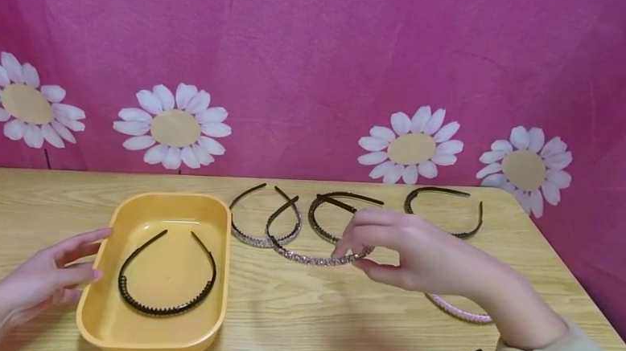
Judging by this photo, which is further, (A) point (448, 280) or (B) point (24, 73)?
(B) point (24, 73)

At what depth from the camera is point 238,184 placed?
70.5 centimetres

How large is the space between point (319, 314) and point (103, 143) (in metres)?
0.44

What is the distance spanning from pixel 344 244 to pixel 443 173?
42.7 cm

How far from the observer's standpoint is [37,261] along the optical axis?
0.42 m

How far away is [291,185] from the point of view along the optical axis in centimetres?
72.4

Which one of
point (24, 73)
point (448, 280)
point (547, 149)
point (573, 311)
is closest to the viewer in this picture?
point (448, 280)

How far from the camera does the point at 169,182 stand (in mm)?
692

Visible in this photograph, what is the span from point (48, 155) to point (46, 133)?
0.06 m

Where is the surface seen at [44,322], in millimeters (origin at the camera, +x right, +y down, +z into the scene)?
(-323, 198, 462)

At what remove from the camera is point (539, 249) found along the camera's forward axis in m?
0.70

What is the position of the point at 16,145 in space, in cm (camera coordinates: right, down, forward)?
(-49.4, -5.4, 61.4)

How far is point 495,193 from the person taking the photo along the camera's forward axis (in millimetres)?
787

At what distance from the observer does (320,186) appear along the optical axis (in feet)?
2.39

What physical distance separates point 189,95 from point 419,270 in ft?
1.39

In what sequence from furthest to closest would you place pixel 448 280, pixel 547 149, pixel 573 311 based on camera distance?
pixel 547 149 → pixel 573 311 → pixel 448 280

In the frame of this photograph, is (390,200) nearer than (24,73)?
No

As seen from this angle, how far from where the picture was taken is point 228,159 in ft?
2.28

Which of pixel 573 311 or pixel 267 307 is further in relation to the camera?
pixel 573 311

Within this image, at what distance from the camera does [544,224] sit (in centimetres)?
72.3

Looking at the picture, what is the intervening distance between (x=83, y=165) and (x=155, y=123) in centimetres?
17.0

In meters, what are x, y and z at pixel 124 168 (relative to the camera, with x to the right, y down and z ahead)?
(-0.330, -0.013, 0.672)

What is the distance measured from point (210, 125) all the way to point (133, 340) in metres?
0.35
